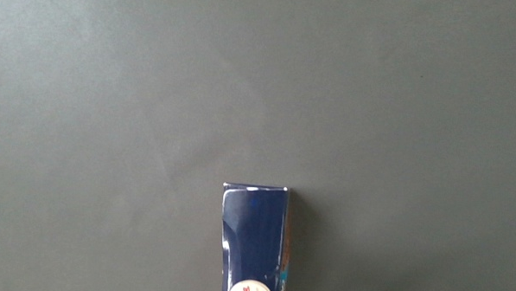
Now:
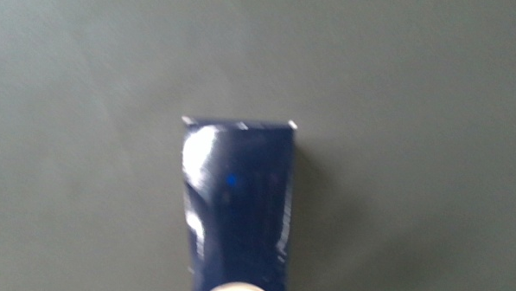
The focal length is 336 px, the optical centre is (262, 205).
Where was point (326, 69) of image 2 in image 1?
[322, 138]
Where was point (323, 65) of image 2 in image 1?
[320, 135]
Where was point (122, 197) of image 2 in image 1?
[168, 227]
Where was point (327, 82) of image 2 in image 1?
[323, 147]
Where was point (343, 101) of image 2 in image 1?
[335, 161]
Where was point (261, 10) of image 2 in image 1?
[276, 97]
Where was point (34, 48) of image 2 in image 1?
[118, 121]
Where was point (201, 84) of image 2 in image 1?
[231, 147]
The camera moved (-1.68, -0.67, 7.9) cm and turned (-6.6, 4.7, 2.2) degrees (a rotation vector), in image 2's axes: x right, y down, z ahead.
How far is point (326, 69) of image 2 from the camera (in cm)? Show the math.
Same point in image 1: (322, 138)
Lens distortion: small
Corrected for the turn = (322, 138) rotated by (6.6, -4.7, -2.2) degrees = (292, 96)
Parallax in x = 292 − 326 = -34 px
Pixels from centre = 292 − 262 = 30 px
Depth = (focal length × move right − pixels from centre × move ahead) ÷ parallax = (336 × (-1.68) − 30 × 7.9) ÷ (-34) = (-564.48 − 237) ÷ (-34) = -801.48 ÷ (-34) = 23.6 cm
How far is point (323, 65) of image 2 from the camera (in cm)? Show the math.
Same point in image 1: (320, 135)
Lens distortion: small
Corrected for the turn = (320, 135) rotated by (6.6, -4.7, -2.2) degrees = (290, 93)
Parallax in x = 290 − 323 = -33 px
Pixels from centre = 290 − 262 = 28 px
Depth = (focal length × move right − pixels from centre × move ahead) ÷ parallax = (336 × (-1.68) − 28 × 7.9) ÷ (-33) = (-564.48 − 221.2) ÷ (-33) = -785.68 ÷ (-33) = 23.8 cm
